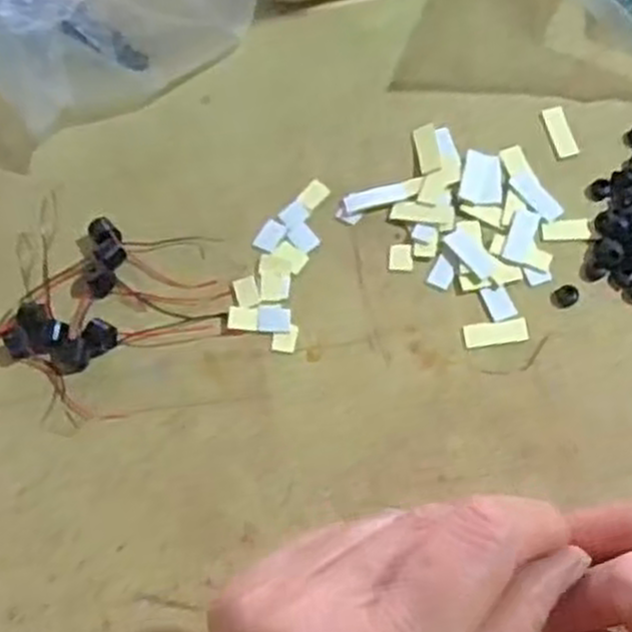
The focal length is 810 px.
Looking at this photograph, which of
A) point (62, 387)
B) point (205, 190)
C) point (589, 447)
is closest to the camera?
point (589, 447)

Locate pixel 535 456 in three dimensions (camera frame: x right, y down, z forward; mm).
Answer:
(94, 60, 332)

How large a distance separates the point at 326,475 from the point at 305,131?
0.566ft

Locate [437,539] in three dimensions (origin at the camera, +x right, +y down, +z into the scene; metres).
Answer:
(0.028, 0.051, 0.177)

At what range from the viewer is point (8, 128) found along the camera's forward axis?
43.5cm

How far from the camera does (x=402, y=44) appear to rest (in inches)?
17.07

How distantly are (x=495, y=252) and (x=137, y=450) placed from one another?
0.18 metres

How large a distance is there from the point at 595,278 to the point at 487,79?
11.9 centimetres

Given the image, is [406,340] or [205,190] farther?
[205,190]

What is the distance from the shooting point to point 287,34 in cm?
44.0

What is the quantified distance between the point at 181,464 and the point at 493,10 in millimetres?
274

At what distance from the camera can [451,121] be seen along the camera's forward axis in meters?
0.41

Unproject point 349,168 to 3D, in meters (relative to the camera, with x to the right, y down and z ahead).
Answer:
(0.018, -0.067, 0.405)

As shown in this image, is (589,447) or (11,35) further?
(11,35)

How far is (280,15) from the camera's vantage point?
1.458 ft

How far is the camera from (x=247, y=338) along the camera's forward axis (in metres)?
0.37

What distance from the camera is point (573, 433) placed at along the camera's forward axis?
13.20 inches

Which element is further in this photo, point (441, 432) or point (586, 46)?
point (586, 46)

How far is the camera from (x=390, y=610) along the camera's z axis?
0.567 feet

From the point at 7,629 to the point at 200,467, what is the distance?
0.10 meters

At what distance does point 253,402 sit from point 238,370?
1.6 cm

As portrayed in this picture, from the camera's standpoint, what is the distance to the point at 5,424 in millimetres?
369

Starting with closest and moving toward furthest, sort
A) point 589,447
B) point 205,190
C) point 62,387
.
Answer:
1. point 589,447
2. point 62,387
3. point 205,190
